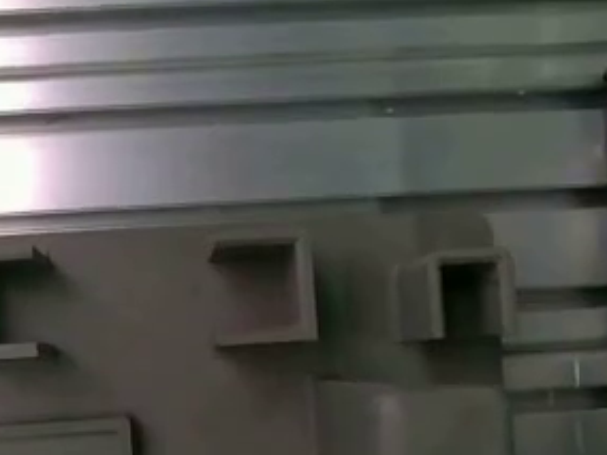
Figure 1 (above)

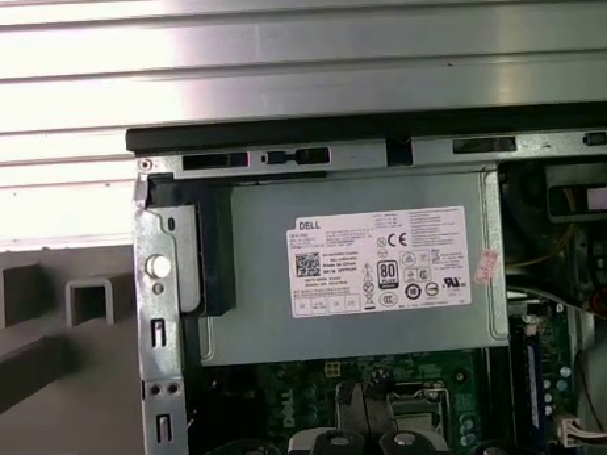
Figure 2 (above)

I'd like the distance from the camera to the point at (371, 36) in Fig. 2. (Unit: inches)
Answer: About 14.9 in from the camera.
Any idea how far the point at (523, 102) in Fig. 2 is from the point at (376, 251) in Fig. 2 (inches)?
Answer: My estimate is 9.0 in.
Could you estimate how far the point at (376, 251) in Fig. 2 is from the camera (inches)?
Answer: The camera is 8.8 in from the point at (376, 251) in Fig. 2.
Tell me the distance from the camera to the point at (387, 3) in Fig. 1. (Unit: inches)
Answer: Depth: 14.0 in.
